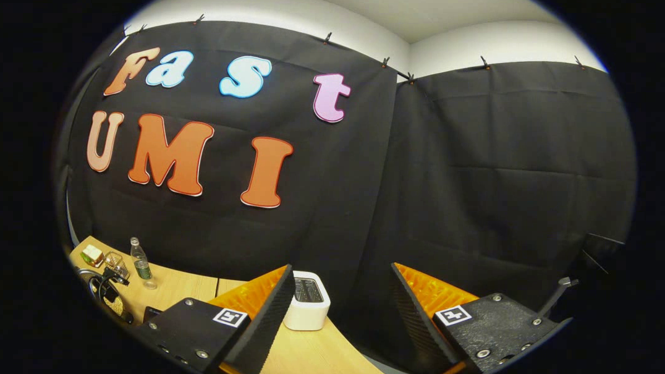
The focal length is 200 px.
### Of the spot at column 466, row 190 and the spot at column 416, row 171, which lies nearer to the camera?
the spot at column 466, row 190

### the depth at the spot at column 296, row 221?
80.2 centimeters

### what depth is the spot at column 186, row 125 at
52.9 centimeters

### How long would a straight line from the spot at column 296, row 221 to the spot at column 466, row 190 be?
69.4 centimeters

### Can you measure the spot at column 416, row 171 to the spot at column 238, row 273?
94.8 centimeters

